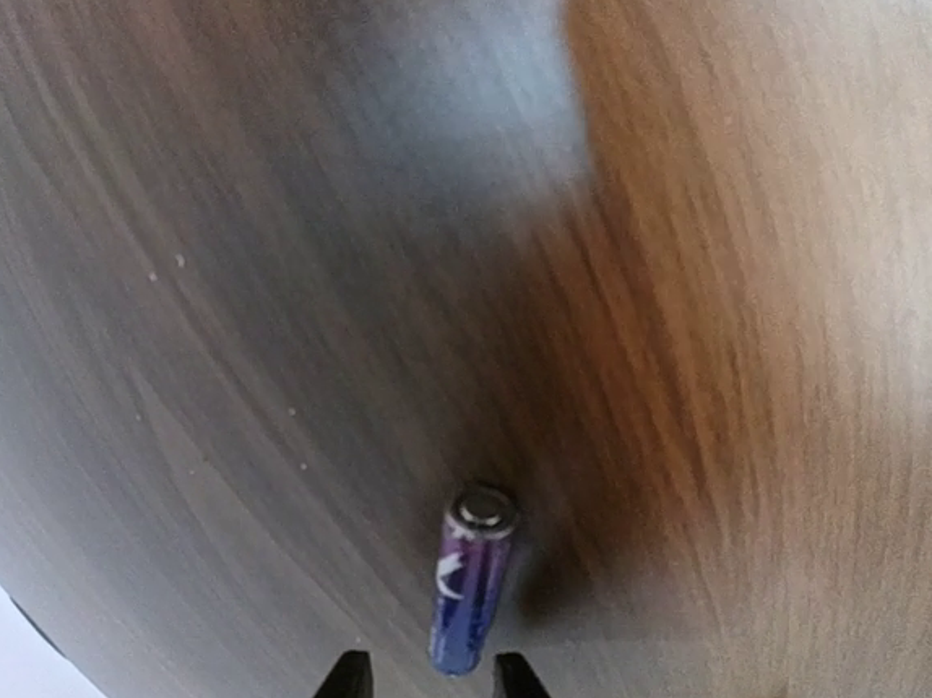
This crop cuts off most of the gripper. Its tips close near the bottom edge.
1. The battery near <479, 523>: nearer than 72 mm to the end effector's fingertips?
Yep.
